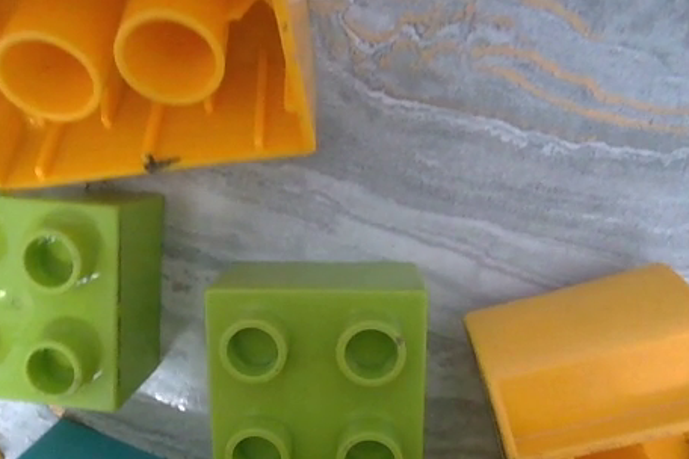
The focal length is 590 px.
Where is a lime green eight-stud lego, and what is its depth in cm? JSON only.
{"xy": [313, 425], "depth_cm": 8.5}
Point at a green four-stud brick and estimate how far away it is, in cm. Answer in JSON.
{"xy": [30, 295], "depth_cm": 8.6}
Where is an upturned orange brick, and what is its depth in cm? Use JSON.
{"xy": [115, 36], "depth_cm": 7.4}
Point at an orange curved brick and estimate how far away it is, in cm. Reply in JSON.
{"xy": [627, 379], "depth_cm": 8.1}
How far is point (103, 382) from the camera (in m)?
0.088
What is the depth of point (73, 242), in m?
0.081
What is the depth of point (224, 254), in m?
0.101
